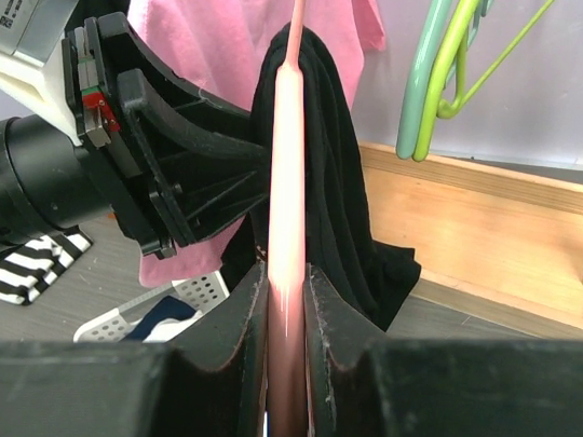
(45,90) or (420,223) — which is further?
(420,223)

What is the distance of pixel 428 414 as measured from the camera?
0.099ft

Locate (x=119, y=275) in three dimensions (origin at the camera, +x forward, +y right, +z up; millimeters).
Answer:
(720, -294, -98)

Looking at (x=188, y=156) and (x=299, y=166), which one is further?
(x=188, y=156)

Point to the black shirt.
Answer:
[330, 175]

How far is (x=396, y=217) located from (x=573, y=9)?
0.368 m

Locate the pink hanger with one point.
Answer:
[289, 272]

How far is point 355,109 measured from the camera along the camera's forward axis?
31.82 inches

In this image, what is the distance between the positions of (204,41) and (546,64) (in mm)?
527

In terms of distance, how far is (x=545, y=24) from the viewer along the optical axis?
0.583 metres

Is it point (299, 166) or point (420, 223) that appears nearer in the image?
point (299, 166)

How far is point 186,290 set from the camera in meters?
0.598

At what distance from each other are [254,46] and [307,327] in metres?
0.380

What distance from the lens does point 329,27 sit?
54.1 cm

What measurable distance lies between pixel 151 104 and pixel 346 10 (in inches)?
18.03

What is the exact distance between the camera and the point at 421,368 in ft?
0.106

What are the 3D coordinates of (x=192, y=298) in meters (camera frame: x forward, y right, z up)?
(0.606, -0.141, -0.115)

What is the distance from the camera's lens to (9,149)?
7.33 inches

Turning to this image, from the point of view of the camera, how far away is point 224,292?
0.617 metres
